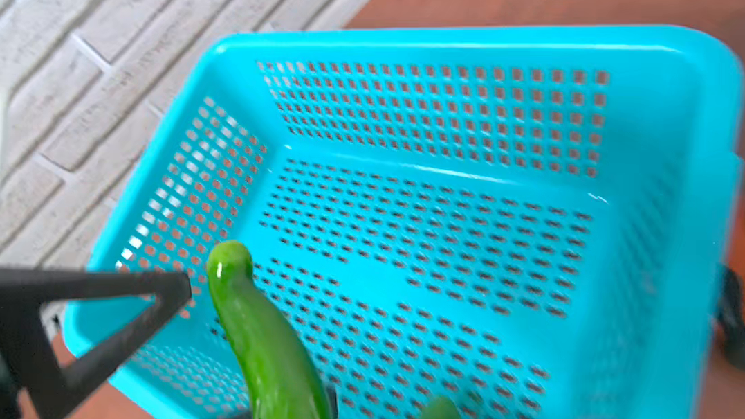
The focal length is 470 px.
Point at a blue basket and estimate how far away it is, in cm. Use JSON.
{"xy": [471, 192], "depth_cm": 34.6}
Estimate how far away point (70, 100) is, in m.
0.477
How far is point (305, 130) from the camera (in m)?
0.418
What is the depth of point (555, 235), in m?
0.305
